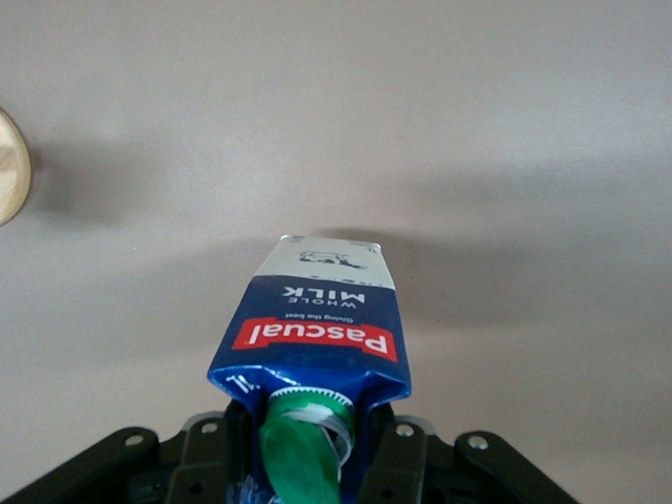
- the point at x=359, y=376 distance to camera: 12.9 centimeters.
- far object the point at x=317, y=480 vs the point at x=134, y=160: The point at x=134, y=160.
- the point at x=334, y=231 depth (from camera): 38.7 centimeters.
